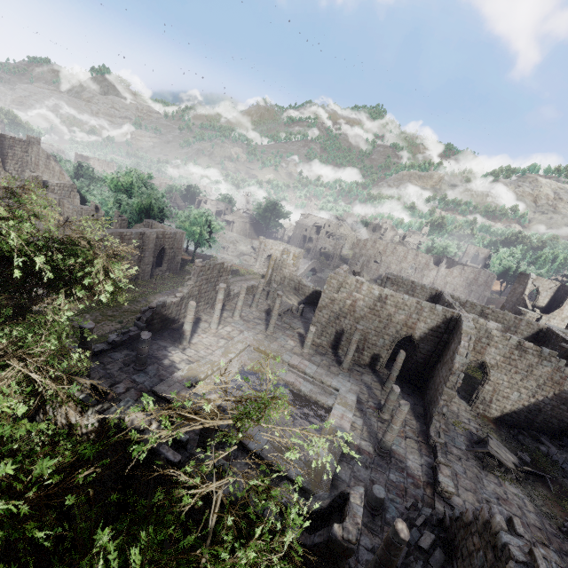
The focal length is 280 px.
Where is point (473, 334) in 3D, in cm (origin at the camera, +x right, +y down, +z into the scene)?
(1237, 327, 1855)

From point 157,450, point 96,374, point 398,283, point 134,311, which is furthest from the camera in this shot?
point 398,283

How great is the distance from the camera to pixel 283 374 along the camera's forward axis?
20.4m

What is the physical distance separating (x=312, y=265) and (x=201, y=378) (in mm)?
47265

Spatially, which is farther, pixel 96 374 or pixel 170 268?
pixel 170 268

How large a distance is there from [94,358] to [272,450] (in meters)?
11.4

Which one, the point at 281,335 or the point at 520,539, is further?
the point at 281,335

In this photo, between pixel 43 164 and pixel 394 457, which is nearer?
pixel 394 457

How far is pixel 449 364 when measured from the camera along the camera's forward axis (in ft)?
61.9

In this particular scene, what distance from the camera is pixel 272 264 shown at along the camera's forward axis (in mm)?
36281

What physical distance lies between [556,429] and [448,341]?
31.2ft

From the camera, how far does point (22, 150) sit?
4262 cm

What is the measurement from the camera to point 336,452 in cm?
1432

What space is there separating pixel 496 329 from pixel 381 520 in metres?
16.0

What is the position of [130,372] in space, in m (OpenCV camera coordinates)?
(-8.74, 5.01, 16.12)

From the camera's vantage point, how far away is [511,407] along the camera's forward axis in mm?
21297

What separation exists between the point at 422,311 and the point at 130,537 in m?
23.4

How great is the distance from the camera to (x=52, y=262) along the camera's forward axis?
7930mm

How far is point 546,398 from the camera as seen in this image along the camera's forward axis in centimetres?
2033

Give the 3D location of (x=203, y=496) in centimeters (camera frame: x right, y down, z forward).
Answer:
(-194, 513, 686)

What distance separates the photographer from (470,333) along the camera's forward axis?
18.6 metres

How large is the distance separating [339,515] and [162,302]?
17.3 meters

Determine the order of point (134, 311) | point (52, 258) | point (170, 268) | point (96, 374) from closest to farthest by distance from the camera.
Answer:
point (52, 258)
point (96, 374)
point (134, 311)
point (170, 268)
